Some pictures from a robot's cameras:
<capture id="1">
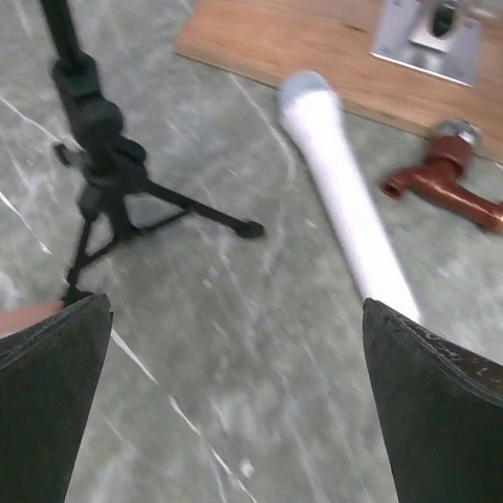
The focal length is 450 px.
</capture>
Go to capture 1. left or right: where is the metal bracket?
Right.
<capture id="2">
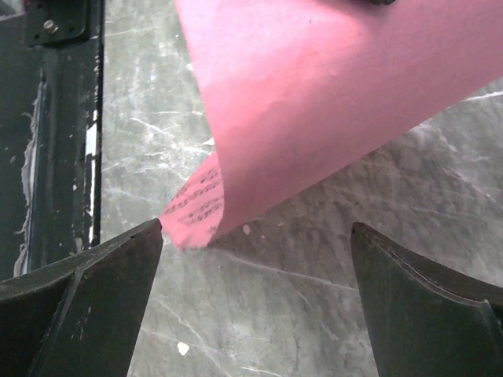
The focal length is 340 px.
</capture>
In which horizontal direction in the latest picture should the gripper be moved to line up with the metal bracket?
Left.
